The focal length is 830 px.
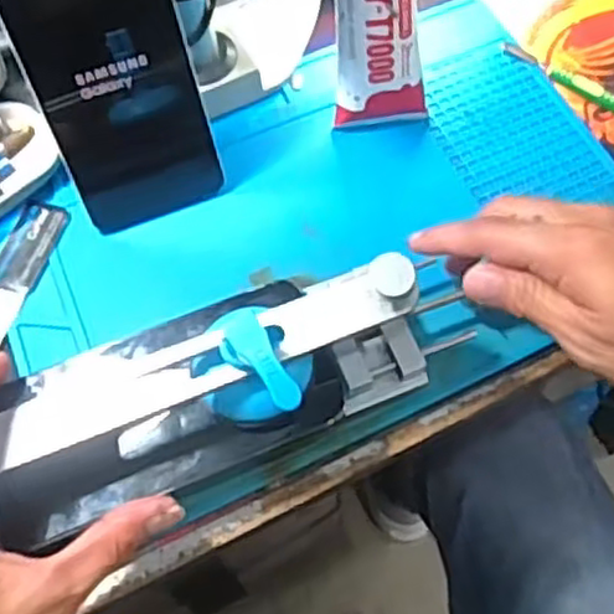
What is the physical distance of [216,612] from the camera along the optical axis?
3.390 ft

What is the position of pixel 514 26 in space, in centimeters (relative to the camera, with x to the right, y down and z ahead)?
(13.5, -18.3, 51.8)

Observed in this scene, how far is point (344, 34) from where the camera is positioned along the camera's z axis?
0.429 metres

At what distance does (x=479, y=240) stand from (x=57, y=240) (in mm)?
233

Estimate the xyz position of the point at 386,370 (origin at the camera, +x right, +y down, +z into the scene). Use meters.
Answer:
(0.039, 0.029, 0.410)

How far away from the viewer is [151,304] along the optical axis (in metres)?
0.449

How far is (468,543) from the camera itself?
58.2 centimetres

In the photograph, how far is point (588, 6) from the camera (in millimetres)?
522

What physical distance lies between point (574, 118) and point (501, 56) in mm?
62

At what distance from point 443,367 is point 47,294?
210 mm

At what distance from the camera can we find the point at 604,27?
0.513 meters

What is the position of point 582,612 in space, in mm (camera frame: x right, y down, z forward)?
(169, 182, 524)

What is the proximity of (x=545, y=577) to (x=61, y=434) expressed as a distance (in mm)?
323

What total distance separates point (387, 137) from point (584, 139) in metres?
0.117

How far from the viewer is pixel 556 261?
347 millimetres

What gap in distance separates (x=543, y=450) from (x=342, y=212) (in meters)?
0.240

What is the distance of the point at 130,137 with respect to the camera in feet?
1.756

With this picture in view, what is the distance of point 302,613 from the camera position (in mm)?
1063
